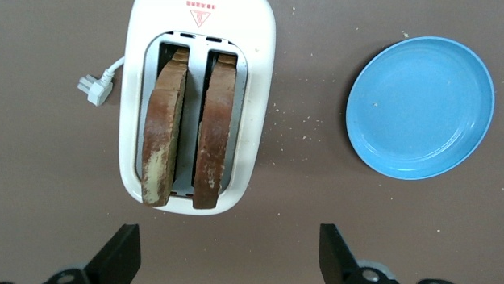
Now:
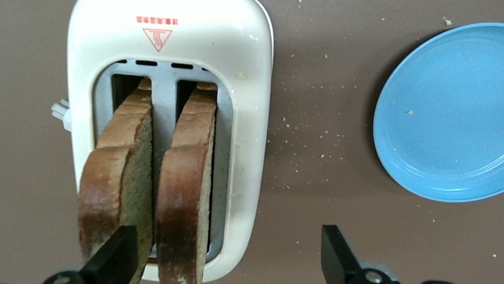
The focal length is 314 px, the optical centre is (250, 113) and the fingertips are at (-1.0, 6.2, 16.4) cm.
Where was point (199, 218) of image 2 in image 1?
[228, 133]
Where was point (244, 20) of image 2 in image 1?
[261, 11]
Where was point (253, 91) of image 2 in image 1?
[263, 61]
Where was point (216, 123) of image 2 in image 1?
[235, 82]
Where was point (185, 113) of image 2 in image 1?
[216, 72]
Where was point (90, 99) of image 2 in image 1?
[143, 60]
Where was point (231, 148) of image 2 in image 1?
[244, 103]
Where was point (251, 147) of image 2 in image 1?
[258, 103]
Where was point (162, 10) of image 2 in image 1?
out of view
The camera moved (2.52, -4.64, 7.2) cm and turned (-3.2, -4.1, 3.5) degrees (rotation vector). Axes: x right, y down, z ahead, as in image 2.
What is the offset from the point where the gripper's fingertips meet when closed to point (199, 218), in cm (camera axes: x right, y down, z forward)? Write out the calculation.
Same point in image 1: (228, 133)
Lens distortion: small
Without the rotation = (228, 133) rotated by (3.2, 4.1, -3.5) degrees = (251, 116)
Parallax in y = 116 - 218 = -102 px
Pixels from centre = 116 - 113 = 3 px
Depth = (focal length * move down - pixels from centre * move ahead) / parallax = (314 * (-4.64) - 3 * 7.2) / (-102) = (-1456.96 - 21.6) / (-102) = -1478.56 / (-102) = 14.5 cm
Right of the camera = (x - centre x) * depth / focal length = (199 - 250) * 14.5 / 314 = -2.4 cm
Down from the camera = (y - centre y) * depth / focal length = (218 - 113) * 14.5 / 314 = 4.8 cm
From the fingertips = (right, down, depth) - fingertips = (-2.4, 4.8, 14.5) - (-1.0, 6.2, 16.4) = (-1.4, -1.4, -1.9) cm
Is that point where the fingertips would close? maybe
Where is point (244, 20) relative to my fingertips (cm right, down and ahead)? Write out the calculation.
Same point in image 1: (261, 11)
Lens distortion: small
Without the rotation = (261, 11) rotated by (3.2, 4.1, -3.5) degrees = (277, -10)
Parallax in x = 277 - 244 = 33 px
Pixels from centre = 277 - 250 = 27 px
Depth = (focal length * move right - pixels from centre * move ahead) / parallax = (314 * 2.52 - 27 * 7.2) / 33 = (791.28 - 194.4) / 33 = 596.88 / 33 = 18.1 cm
Right of the camera = (x - centre x) * depth / focal length = (244 - 250) * 18.1 / 314 = -0.3 cm
Down from the camera = (y - centre y) * depth / focal length = (20 - 113) * 18.1 / 314 = -5.4 cm
From the fingertips = (right, down, depth) - fingertips = (-0.3, -5.4, 18.1) - (-1.0, 6.2, 16.4) = (0.7, -11.6, 1.7) cm
Is that point where the fingertips would close? no
